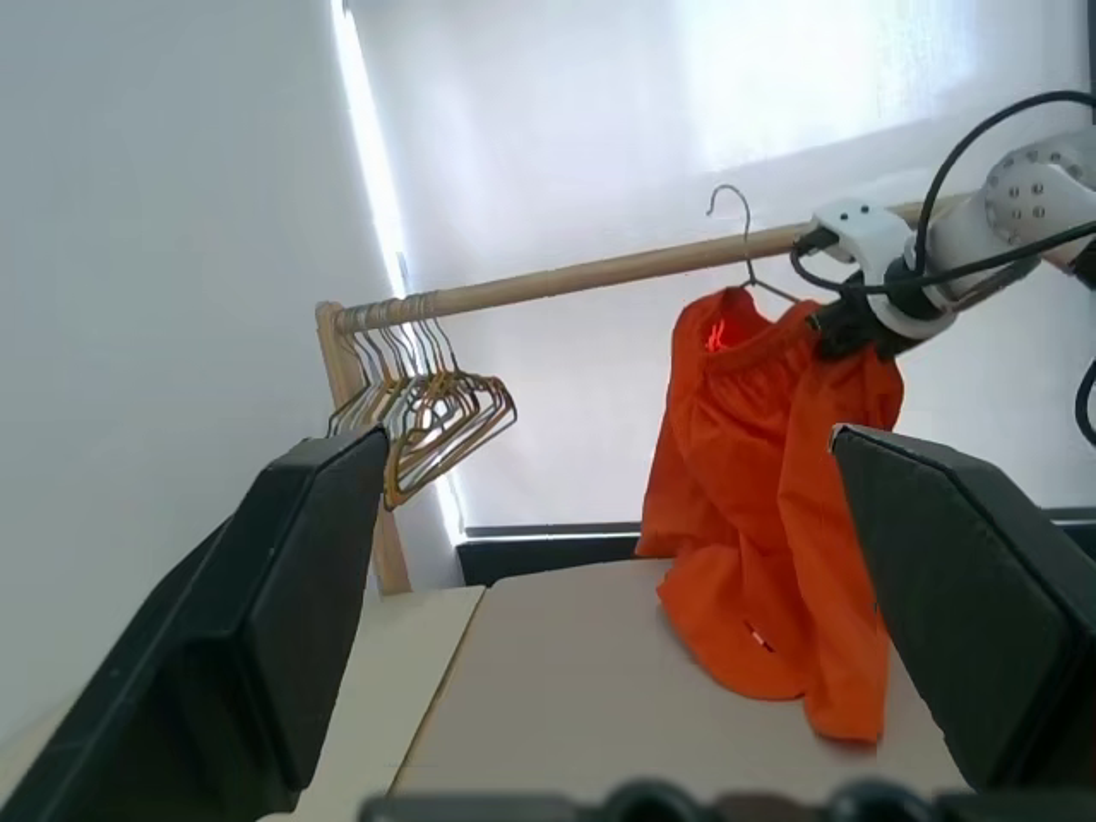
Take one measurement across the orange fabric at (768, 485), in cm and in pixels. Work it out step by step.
True span ≈ 30.2 cm
Endpoints: (757, 697), (777, 321)
Span in the image = sqrt((777 - 757)^2 + (697 - 321)^2) = 377 px
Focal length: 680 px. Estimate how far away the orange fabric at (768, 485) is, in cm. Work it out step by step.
Distance from the camera = focal length * true span / span in the image = 680 * 30.2 / 377 = 54.5 cm
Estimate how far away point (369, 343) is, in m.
0.813
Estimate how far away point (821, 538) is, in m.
0.499
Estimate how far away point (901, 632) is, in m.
0.087
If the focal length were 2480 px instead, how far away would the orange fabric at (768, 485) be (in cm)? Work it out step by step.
Distance from the camera = focal length * true span / span in the image = 2480 * 30.2 / 377 = 198.7 cm
